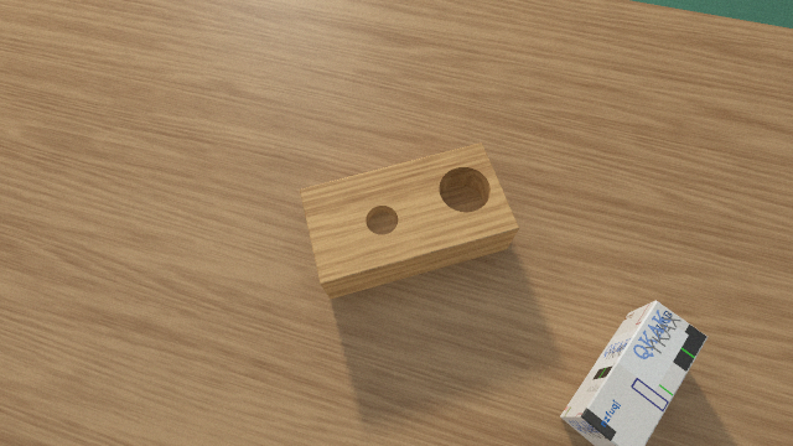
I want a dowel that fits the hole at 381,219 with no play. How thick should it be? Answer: 2 cm
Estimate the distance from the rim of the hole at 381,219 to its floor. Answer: 1 cm
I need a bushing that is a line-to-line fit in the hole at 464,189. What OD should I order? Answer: 3 cm
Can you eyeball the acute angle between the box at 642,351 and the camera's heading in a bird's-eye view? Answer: 44°
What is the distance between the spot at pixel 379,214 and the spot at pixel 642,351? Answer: 15 cm
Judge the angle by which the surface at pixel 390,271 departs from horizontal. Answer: 90°
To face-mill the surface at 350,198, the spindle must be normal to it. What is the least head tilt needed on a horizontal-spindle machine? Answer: 90°
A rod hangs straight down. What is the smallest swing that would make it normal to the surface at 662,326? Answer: 0°
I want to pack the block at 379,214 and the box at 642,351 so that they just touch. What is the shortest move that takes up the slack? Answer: 7 cm
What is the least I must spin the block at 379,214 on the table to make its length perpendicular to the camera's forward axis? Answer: 16°
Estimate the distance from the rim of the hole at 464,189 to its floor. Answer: 2 cm
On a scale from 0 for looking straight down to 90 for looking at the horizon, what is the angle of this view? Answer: 24°
